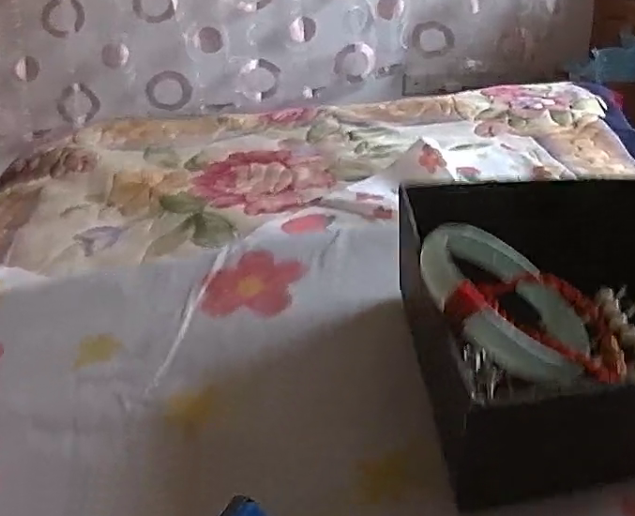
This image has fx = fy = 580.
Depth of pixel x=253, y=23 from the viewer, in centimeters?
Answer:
187.0 cm
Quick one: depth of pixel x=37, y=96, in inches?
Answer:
72.9 in
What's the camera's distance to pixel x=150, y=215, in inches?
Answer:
38.0 in
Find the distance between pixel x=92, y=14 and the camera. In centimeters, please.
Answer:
175.0 cm
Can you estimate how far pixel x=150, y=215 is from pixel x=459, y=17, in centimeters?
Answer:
144.7 cm
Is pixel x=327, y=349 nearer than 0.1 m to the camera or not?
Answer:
no
